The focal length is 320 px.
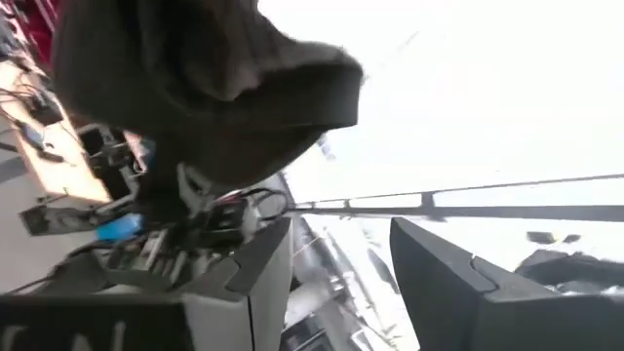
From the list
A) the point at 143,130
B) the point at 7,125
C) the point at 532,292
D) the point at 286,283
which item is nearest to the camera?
the point at 532,292

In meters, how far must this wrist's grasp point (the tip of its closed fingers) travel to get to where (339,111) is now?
0.129

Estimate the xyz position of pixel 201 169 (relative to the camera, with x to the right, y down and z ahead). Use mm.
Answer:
(-101, -8, 280)

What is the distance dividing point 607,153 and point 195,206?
5.925 ft

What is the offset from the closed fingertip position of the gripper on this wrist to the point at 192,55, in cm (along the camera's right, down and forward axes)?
(-9.2, -10.1, 10.0)

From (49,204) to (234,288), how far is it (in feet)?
6.330

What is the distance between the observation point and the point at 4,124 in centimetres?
134.7

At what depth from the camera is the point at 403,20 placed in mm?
2530

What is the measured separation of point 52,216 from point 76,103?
177.6 centimetres

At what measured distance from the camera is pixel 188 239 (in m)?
0.306

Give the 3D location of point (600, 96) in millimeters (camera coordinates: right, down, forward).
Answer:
(1304, -376, 1425)

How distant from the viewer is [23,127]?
142.0 centimetres

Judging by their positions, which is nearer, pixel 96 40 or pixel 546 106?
pixel 96 40

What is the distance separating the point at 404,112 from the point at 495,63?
94.9 centimetres

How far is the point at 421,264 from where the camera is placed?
0.082 metres

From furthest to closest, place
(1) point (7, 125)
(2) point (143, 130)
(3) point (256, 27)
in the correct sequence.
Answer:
(1) point (7, 125) → (2) point (143, 130) → (3) point (256, 27)

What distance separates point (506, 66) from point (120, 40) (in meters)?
2.155

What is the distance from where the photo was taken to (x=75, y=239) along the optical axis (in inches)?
121.55

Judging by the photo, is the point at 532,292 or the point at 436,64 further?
the point at 436,64

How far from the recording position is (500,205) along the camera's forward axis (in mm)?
1771

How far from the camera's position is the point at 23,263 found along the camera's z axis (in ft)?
7.437

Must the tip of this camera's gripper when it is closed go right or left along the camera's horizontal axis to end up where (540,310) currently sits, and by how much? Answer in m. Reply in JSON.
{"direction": "right", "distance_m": 0.023}

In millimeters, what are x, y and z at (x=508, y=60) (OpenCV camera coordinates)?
(1143, -692, 1842)

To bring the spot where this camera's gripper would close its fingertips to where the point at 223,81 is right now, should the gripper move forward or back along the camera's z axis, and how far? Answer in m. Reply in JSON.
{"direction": "forward", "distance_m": 0.097}

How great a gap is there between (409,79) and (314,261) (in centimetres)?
301.5

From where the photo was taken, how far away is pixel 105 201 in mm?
1970

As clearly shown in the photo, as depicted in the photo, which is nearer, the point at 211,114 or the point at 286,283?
the point at 286,283
